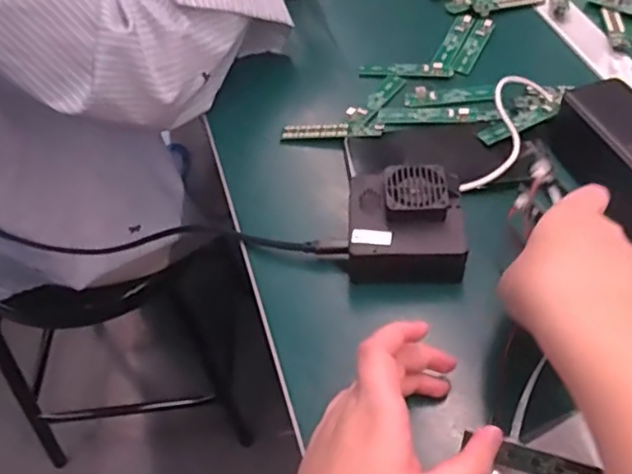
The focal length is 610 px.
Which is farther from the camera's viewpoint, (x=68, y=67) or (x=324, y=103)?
(x=324, y=103)

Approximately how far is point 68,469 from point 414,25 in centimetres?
93.2

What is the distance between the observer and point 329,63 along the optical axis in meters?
0.593

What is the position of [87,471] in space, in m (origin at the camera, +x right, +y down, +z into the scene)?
(-0.393, 0.408, 1.079)

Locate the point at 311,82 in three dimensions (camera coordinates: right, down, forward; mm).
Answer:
(-3, -146, 588)

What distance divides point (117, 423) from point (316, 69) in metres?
0.792

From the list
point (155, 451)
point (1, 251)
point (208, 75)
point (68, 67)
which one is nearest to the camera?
point (68, 67)

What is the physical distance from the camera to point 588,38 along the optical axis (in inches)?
22.32

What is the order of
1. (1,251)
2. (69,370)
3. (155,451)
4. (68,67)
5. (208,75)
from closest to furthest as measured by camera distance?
(68,67) → (208,75) → (1,251) → (155,451) → (69,370)

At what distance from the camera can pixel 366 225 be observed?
39.7 cm

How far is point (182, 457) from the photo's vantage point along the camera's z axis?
1.025 meters

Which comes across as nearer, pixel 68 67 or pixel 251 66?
pixel 68 67

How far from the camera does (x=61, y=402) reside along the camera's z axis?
1227mm

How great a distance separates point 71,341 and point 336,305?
941mm

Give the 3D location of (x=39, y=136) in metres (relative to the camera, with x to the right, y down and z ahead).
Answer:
(-0.237, -0.086, 0.550)

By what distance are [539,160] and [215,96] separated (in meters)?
0.286

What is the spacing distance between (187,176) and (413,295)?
0.363m

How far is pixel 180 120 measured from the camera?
0.503m

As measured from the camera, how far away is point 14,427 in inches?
42.24

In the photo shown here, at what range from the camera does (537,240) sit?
1.072 ft

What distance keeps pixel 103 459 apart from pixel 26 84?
0.833 meters

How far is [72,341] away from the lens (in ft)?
3.958

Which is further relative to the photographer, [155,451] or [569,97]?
[155,451]
